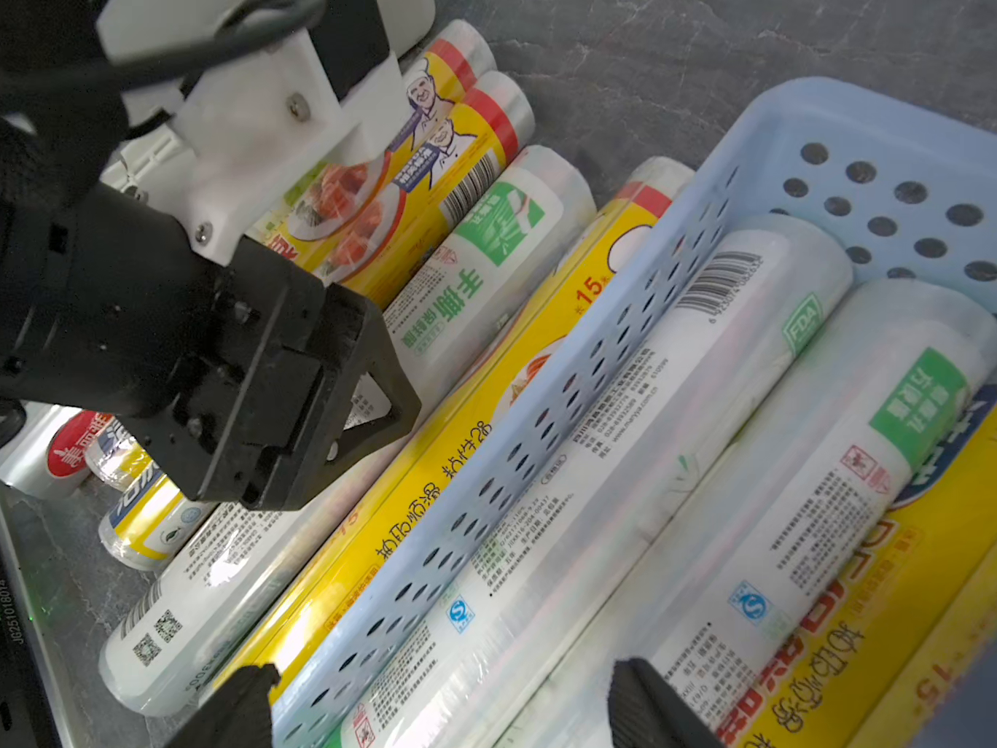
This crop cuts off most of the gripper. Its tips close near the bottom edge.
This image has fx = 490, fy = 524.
**Question:** Teleop check — nudging the hand 0.04 metres forward, would it still be short of the white roll at (716, 593)?
**Answer:** yep

**Question:** Find the left/right offset of the white roll at (716, 593) relative to the tips of the gripper. Measure in m. Answer in a sentence.
**Answer:** With respect to the gripper tips, the lateral displacement of the white roll at (716, 593) is 0.091 metres right.

